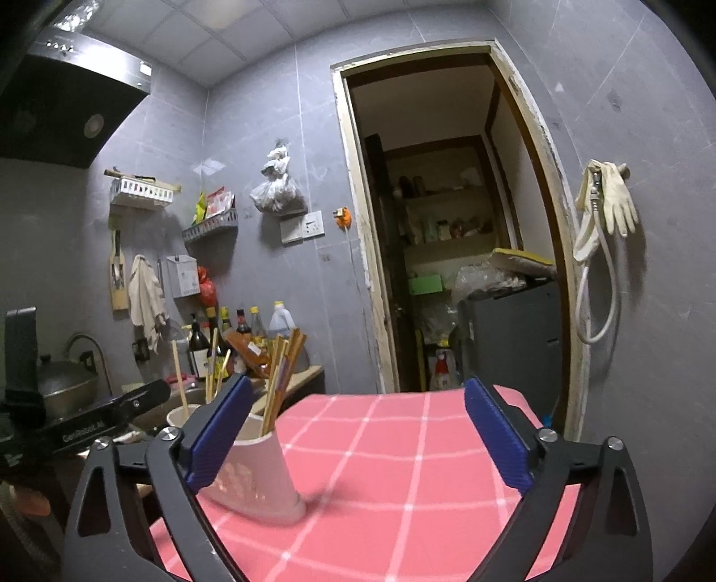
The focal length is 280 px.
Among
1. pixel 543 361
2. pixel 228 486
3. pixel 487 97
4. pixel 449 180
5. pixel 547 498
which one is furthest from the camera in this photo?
pixel 449 180

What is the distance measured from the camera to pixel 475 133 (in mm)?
1789

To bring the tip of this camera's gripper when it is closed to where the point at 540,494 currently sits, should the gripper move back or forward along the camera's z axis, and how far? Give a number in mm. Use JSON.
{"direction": "back", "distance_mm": 84}

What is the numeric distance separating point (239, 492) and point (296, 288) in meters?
0.796

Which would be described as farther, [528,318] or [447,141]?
[447,141]

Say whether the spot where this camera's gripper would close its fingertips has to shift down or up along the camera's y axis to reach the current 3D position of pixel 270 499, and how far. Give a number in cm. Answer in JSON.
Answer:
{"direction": "down", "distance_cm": 18.8}

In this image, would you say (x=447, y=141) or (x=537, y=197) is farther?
(x=447, y=141)

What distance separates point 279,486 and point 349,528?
0.091m

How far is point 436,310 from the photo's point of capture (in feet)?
6.741

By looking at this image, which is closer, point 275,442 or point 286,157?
point 275,442

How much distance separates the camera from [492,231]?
6.333ft

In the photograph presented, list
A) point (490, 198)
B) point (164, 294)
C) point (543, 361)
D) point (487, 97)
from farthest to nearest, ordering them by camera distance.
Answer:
point (490, 198), point (487, 97), point (543, 361), point (164, 294)

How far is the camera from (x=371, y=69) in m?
0.885

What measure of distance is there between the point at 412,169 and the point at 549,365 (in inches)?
70.43

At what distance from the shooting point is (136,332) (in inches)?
29.19

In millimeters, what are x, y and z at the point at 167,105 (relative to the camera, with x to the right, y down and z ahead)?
(-911, -939, 843)

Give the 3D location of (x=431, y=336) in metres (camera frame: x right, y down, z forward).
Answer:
(0.593, 0.294, 2.072)

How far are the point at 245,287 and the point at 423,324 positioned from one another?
145.1 centimetres

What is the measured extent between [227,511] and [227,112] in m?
1.551

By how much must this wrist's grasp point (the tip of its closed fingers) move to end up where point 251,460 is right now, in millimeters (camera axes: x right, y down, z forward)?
(-106, 127, 101)

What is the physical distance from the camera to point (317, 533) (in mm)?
219

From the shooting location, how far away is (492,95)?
4.140 feet

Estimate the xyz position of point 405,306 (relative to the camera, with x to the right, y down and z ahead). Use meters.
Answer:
(0.301, 0.045, 1.645)

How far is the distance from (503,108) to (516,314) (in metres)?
1.254

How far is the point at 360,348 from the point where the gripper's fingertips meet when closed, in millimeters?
819

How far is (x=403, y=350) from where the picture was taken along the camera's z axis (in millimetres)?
1553

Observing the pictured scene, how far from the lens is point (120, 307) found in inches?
26.92
